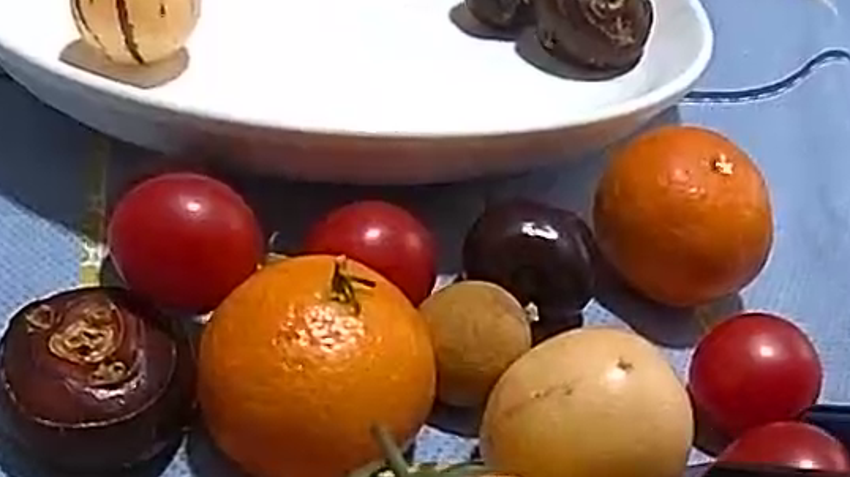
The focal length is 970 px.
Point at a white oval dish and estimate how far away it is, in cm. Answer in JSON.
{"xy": [330, 57], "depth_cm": 30.7}
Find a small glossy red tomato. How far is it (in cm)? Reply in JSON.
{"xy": [182, 236], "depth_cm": 18.4}
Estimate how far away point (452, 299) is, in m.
0.206
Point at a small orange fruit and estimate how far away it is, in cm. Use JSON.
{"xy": [313, 357], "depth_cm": 17.0}
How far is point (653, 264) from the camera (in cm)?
23.5
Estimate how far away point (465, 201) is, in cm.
26.9
